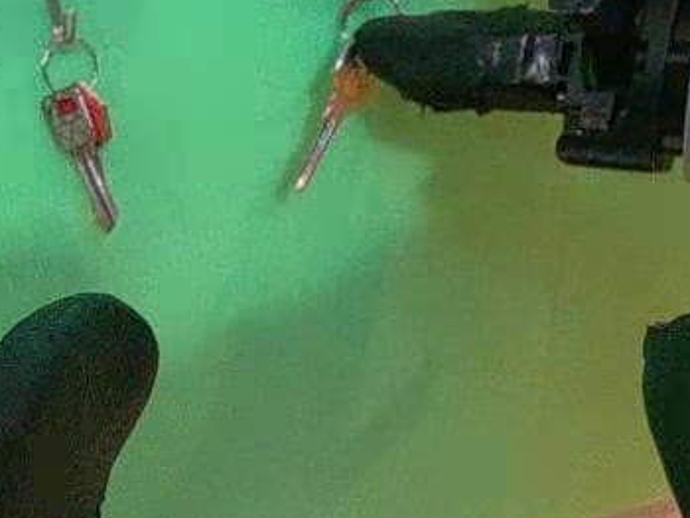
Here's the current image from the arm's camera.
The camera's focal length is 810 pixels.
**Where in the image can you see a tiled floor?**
tiled floor not found

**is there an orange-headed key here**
yep

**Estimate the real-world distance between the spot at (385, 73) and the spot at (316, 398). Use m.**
approximately 0.150 m

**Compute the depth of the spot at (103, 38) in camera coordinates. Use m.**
approximately 0.256 m

